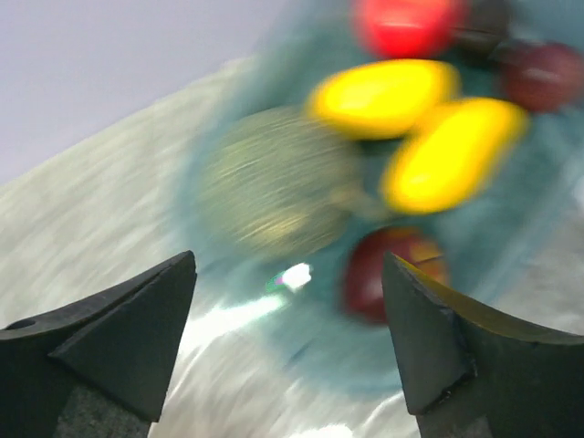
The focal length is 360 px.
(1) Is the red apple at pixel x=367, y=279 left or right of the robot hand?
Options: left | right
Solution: right
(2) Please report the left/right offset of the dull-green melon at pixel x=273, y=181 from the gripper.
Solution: 1.3 cm left
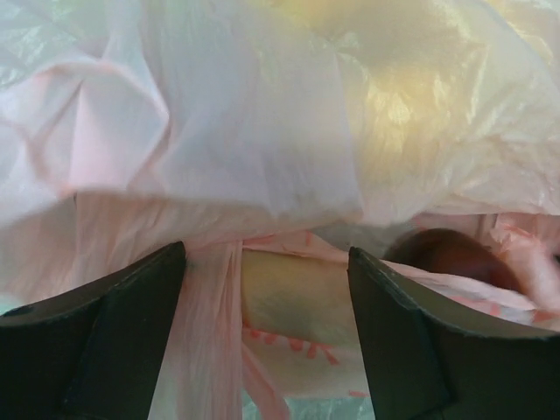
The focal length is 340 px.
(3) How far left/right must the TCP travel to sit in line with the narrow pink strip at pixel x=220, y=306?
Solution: 1.9 cm left
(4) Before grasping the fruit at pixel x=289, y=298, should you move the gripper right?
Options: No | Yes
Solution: Yes
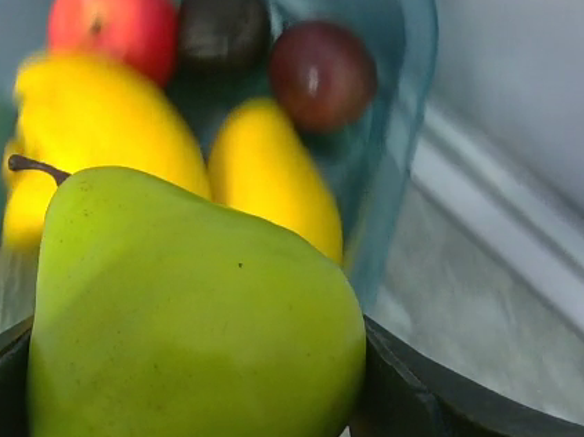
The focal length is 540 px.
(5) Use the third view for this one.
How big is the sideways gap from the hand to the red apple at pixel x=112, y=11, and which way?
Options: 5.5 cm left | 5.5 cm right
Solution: 5.5 cm left
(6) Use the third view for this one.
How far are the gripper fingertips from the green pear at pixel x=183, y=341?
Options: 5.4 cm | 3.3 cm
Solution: 5.4 cm
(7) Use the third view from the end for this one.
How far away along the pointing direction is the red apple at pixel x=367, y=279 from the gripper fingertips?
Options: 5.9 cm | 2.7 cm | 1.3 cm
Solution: 5.9 cm
